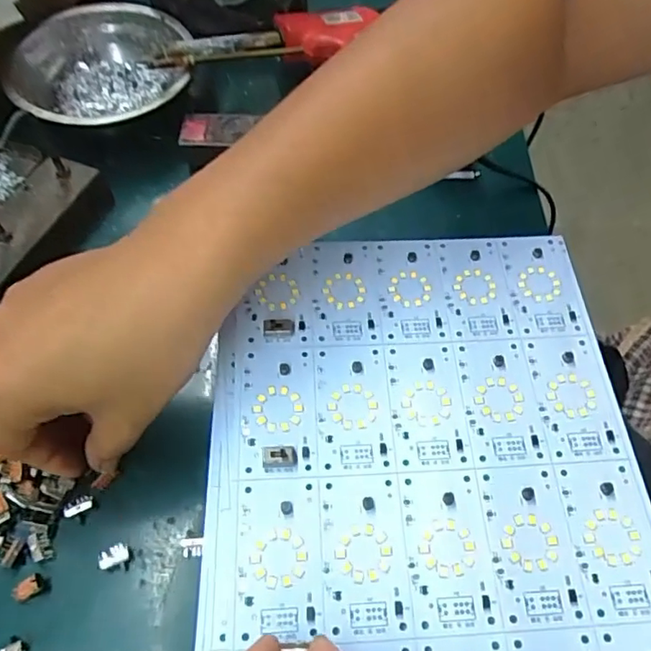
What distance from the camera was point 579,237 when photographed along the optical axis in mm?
1394

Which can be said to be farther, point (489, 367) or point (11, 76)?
point (11, 76)

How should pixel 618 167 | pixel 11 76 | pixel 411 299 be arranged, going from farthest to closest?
1. pixel 618 167
2. pixel 11 76
3. pixel 411 299

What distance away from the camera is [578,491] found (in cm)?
22.6

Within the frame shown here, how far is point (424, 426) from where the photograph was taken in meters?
0.24

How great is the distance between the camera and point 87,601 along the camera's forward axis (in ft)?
0.86

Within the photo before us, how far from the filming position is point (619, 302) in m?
1.47

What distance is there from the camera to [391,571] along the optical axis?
0.696 ft

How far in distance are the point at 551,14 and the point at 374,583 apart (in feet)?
0.81

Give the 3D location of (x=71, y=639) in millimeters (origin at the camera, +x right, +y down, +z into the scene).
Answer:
(-112, 139, 255)

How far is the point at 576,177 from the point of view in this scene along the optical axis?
50.56 inches

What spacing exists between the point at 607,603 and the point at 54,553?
0.786ft

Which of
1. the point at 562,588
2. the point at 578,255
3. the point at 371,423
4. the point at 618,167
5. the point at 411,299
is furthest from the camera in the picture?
the point at 578,255

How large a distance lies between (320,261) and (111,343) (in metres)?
0.11

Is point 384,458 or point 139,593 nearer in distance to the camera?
point 384,458

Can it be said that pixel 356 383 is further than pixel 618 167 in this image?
No

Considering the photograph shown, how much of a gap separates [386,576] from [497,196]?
0.28m

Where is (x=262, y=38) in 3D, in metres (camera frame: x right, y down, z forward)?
(-0.044, -0.203, 0.415)

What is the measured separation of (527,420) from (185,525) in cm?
16.9

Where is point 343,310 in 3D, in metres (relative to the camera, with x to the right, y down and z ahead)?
(0.008, -0.007, 0.271)

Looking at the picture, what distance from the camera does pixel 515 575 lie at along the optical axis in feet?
0.69

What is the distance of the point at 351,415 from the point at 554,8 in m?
0.20

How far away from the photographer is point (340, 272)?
28.2 centimetres
